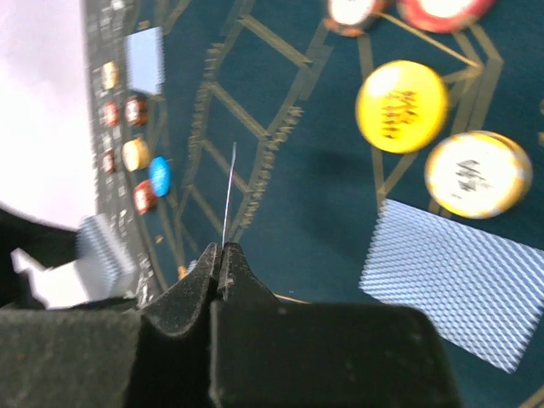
Query: The spot at x=325, y=196 vs the spot at x=525, y=85, which is nearer the lens? Answer in a sentence.
Result: Between the spot at x=325, y=196 and the spot at x=525, y=85, the one more in the foreground is the spot at x=525, y=85.
Query: Estimate the camera's range to the spot at x=303, y=227. Answer in a sentence.
Result: The camera sees the spot at x=303, y=227 at a depth of 28.9 centimetres.
Query: distance from camera to the spot at x=75, y=217? Answer in a sentence.
Result: The distance from the camera to the spot at x=75, y=217 is 74.9 centimetres.
Query: Looking at this photo, what's the depth of the spot at x=405, y=131? Answer in a sentence.
Result: The distance from the camera to the spot at x=405, y=131 is 21.4 centimetres.
Query: How far does the camera sit from the spot at x=428, y=126? Answer in a sentence.
Result: The range from the camera to the spot at x=428, y=126 is 20.4 centimetres.
Query: What depth does the camera see the spot at x=182, y=167 at? Answer in a sentence.
Result: By my estimate, the spot at x=182, y=167 is 42.4 centimetres from the camera.
